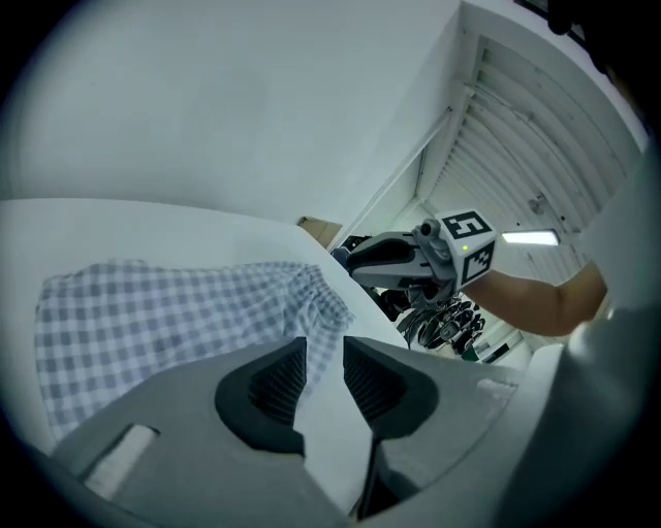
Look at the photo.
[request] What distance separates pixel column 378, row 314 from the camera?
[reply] 443 millimetres
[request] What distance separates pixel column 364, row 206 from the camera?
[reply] 1462 millimetres
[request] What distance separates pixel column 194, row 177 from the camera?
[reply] 320 millimetres
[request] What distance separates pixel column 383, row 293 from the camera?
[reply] 2219 millimetres
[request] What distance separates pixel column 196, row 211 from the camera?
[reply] 293 millimetres
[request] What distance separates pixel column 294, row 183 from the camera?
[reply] 638 millimetres
